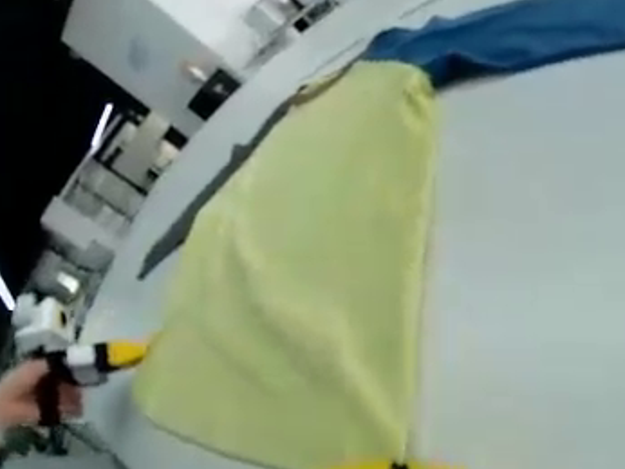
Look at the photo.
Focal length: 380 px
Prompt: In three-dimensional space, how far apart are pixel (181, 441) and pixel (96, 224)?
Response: 636.5 cm

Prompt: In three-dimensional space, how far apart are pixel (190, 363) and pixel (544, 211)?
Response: 26.5 cm

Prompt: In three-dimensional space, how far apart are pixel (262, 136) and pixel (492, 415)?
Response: 47.2 cm

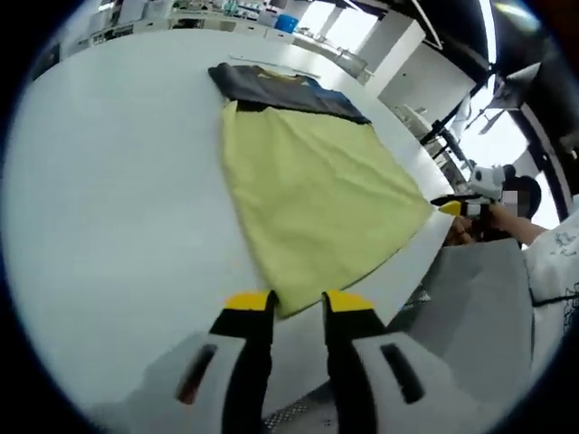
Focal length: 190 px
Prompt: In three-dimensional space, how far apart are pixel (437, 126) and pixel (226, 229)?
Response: 107.9 cm

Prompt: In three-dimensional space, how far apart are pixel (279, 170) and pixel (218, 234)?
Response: 9.1 cm

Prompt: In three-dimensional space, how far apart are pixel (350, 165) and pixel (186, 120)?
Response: 22.0 cm

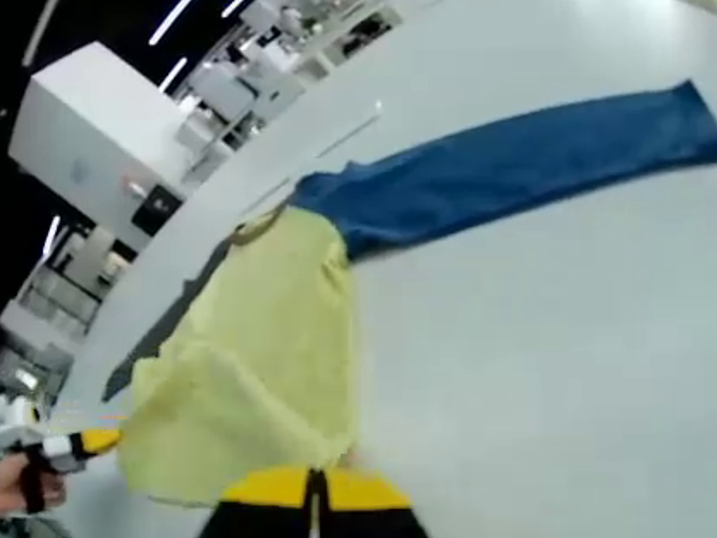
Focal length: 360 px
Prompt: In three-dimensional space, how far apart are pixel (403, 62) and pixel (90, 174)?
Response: 315.9 cm

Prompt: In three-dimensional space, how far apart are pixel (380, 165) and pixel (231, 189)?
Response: 54.3 cm

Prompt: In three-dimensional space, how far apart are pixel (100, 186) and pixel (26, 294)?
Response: 371.2 cm

